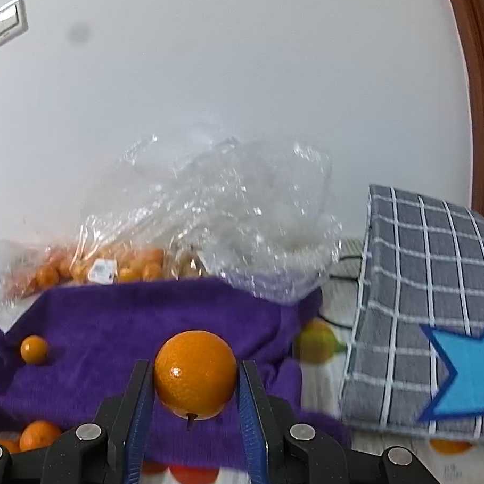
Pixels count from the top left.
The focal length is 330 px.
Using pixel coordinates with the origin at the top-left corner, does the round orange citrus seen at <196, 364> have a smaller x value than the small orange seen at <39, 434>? no
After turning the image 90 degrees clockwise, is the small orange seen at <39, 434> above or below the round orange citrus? above
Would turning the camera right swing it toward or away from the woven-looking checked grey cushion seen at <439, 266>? toward
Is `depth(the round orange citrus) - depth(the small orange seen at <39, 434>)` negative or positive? negative
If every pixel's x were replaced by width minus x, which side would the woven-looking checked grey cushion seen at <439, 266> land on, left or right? left
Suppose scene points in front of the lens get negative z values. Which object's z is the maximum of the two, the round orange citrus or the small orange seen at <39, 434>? the round orange citrus
